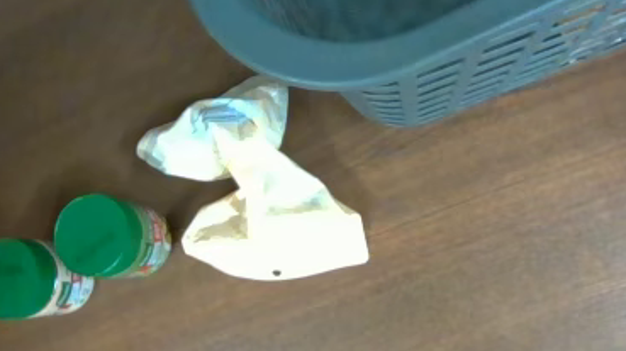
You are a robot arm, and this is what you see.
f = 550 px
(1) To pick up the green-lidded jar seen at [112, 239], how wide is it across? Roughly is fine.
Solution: About 0.06m across.
